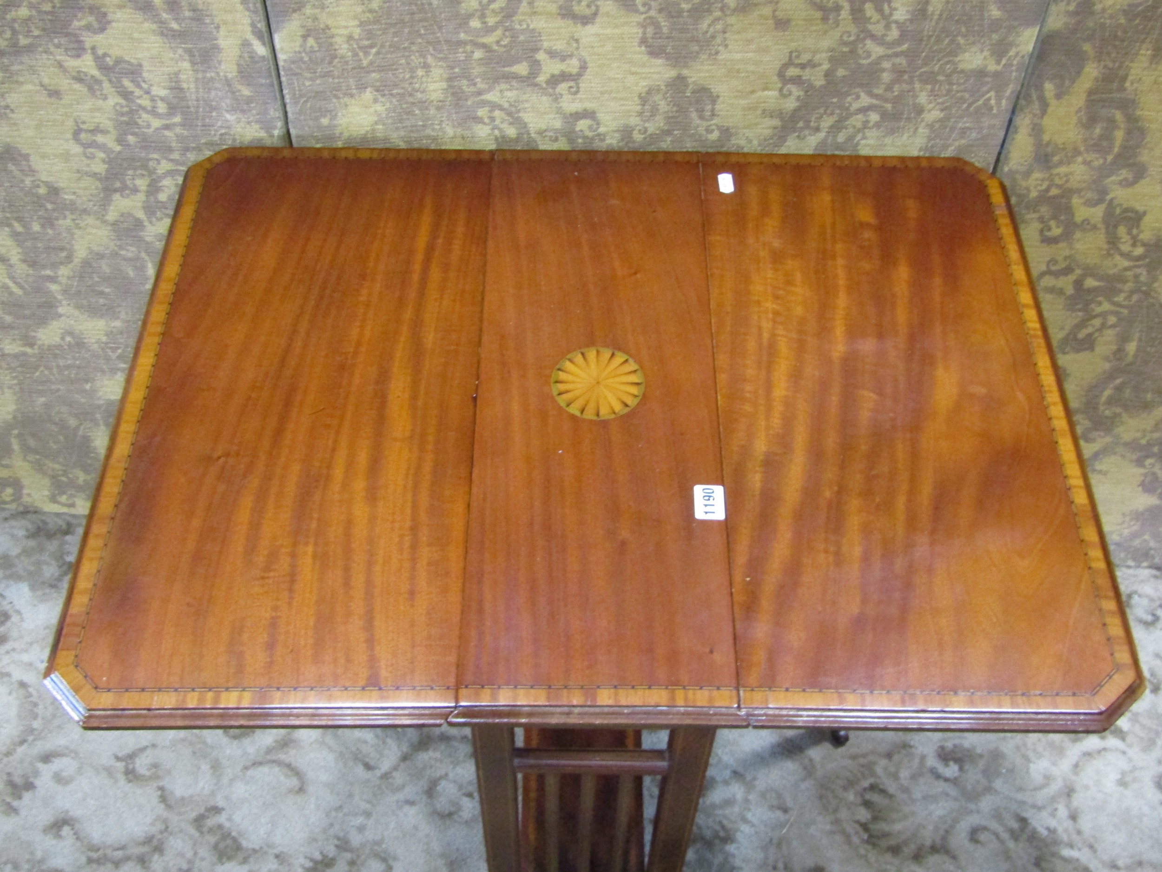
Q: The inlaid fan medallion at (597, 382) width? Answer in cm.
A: 7.4 centimetres
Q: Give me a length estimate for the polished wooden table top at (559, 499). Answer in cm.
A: 72.6 centimetres
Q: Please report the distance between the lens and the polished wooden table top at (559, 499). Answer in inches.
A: 41.2 inches
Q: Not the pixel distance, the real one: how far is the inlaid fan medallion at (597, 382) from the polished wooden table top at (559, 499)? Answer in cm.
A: 11.3 centimetres
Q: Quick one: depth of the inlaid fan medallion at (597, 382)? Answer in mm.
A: 1113 millimetres
